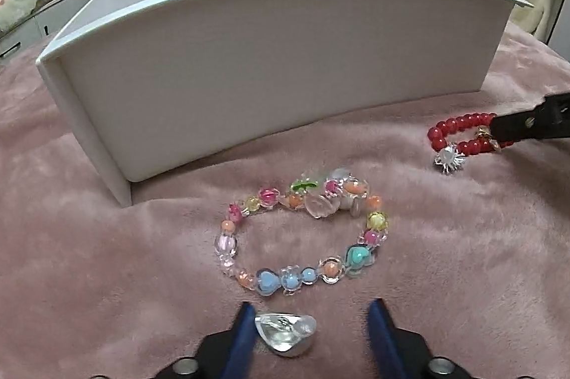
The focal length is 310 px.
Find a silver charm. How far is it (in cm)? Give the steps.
Position in the image: (287, 335)
Endpoints: (258, 333), (312, 337)
Apparent span = √((312 − 258)² + (337 − 333)²) = 54 px
Actual span ≈ 2.1 cm
Distance from the camera = focal length × actual span / apparent span = 310 × 2.1 / 54 = 12.1 cm
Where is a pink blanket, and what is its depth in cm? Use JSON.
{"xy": [525, 263], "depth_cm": 12.4}
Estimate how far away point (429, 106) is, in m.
0.194
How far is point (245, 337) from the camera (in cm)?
9.9
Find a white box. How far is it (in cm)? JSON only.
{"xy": [193, 58], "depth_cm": 11.0}
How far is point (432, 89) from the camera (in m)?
0.191
